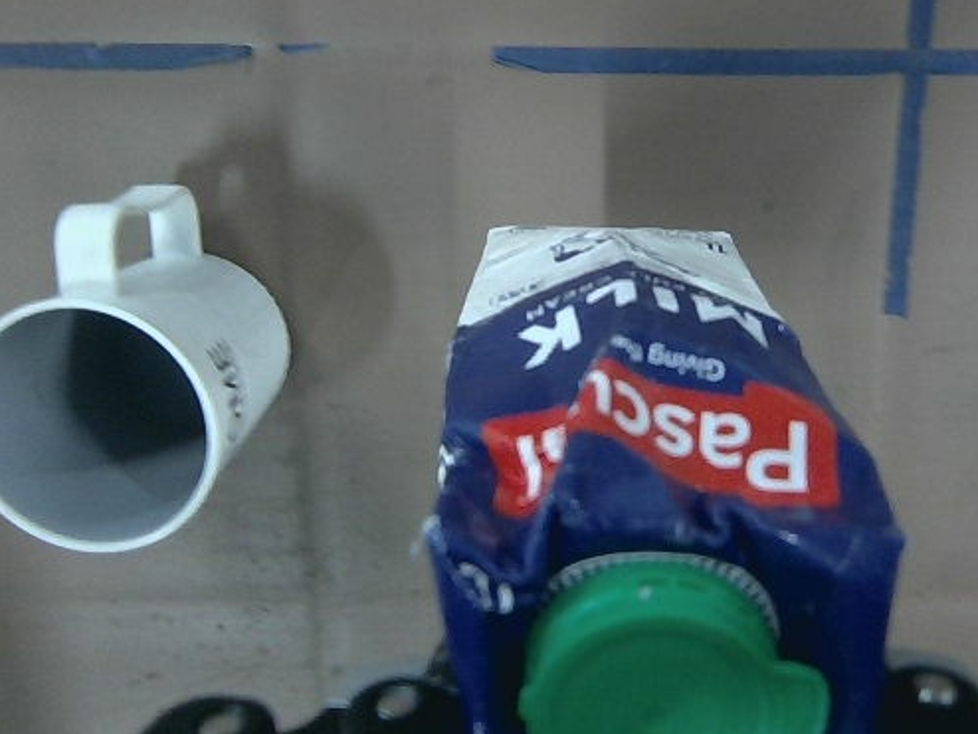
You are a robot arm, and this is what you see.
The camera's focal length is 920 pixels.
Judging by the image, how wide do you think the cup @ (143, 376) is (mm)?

77 millimetres

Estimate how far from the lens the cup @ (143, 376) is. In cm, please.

33.4 centimetres

